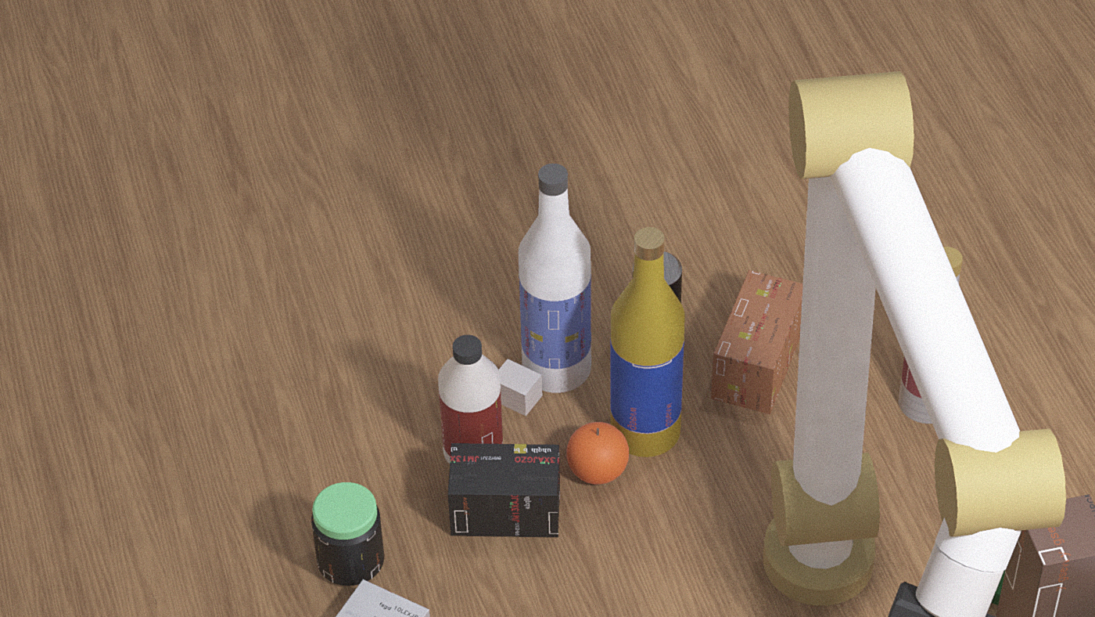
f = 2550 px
Prompt: So how far away from us is the jar seen at (x=347, y=534) in this picture?
Response: around 2.55 m

Prompt: Let me check the distance from the jar seen at (x=347, y=534) to the bottle seen at (x=469, y=397).
Response: around 0.19 m

Prompt: Compute the depth of the bottle seen at (x=469, y=397) in camera coordinates.
Response: around 2.63 m

Prompt: Measure how far the spot at pixel (x=125, y=218) and the spot at pixel (x=986, y=513) are from each other.
Response: around 1.21 m

Prompt: How far would I have to move to get from the spot at pixel (x=858, y=462) to the spot at pixel (x=487, y=399) in a straight line?
Response: around 0.40 m

Prompt: is the spot at pixel (x=226, y=326) further away than 4.6 m from cam
(Y/N)
Response: N

Prompt: Given the spot at pixel (x=125, y=218) and the spot at pixel (x=986, y=513), return the one closer to the camera.
Response: the spot at pixel (x=986, y=513)

Prompt: Report the point-to-point distance between the spot at pixel (x=226, y=326) and the spot at pixel (x=981, y=525).
Response: around 1.01 m

